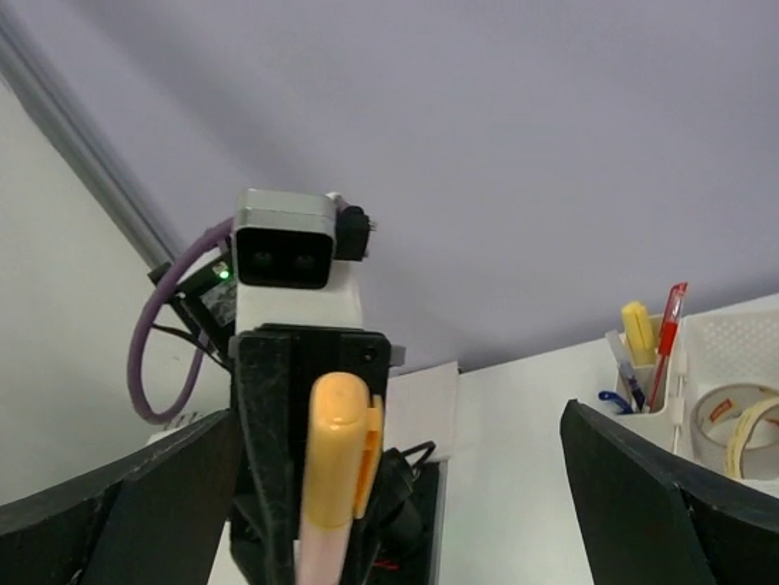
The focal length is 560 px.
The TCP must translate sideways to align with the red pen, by 22.9 centimeters to the right.
